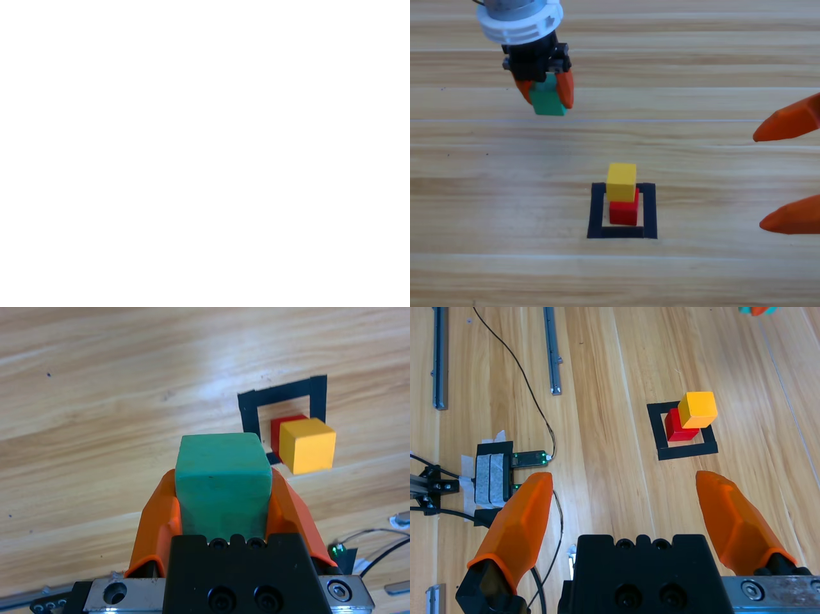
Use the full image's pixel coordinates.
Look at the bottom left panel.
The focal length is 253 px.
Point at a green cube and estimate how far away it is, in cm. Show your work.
Position in the image: (222, 480)
Opposite edges: (176, 489), (272, 485)
Size in pixels = sqrt((272 - 176)^2 + (489 - 485)^2) = 96 px
Actual size: about 4.1 cm
Depth = focal length * actual size / size in pixels = 253 * 4.1 / 96 = 10.8 cm
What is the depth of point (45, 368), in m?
0.25
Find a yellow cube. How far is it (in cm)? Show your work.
Position in the image: (309, 444)
Opposite edges: (279, 446), (335, 446)
Size in pixels = 335 - 279 = 56 px
Actual size: about 5.4 cm
Depth = focal length * actual size / size in pixels = 253 * 5.4 / 56 = 24.4 cm
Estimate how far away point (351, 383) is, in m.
0.29
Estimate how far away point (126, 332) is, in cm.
24.4
